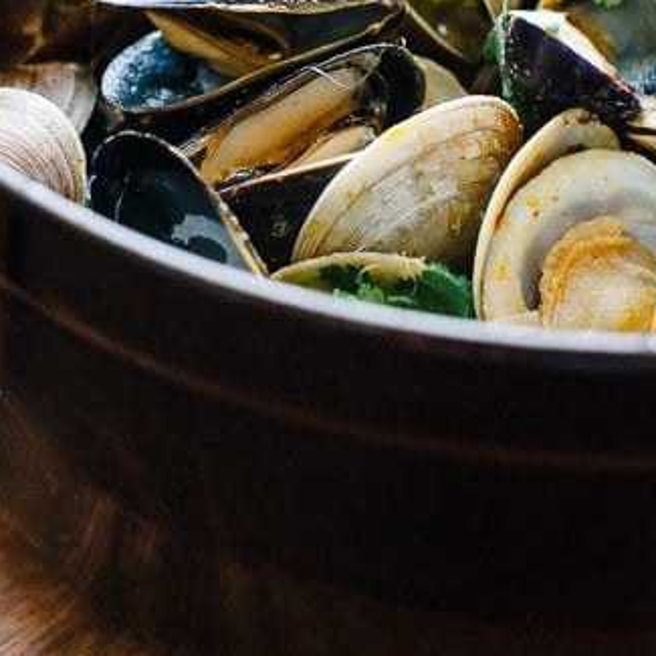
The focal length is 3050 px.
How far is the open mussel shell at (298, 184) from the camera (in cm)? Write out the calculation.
Endpoints: (229, 209), (422, 70)
Real span: about 4.7 cm
Span in the image = sqrt((422 - 229)^2 + (209 - 70)^2) = 238 px
Depth = focal length * real span / span in the image = 3050 * 4.7 / 238 = 60.2 cm
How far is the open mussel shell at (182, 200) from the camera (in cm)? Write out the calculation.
Endpoints: (88, 179), (265, 269)
Real span: about 3.7 cm
Span in the image = sqrt((265 - 88)^2 + (269 - 179)^2) = 199 px
Depth = focal length * real span / span in the image = 3050 * 3.7 / 199 = 56.7 cm
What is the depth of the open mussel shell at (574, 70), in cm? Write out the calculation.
Endpoints: (512, 10), (613, 127)
Real span: about 3.0 cm
Span in the image = sqrt((613 - 512)^2 + (127 - 10)^2) = 155 px
Depth = focal length * real span / span in the image = 3050 * 3.0 / 155 = 59.0 cm
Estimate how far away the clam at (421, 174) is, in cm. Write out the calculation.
Endpoints: (293, 259), (516, 115)
Real span: about 5.1 cm
Span in the image = sqrt((516 - 293)^2 + (259 - 115)^2) = 265 px
Depth = focal length * real span / span in the image = 3050 * 5.1 / 265 = 58.7 cm
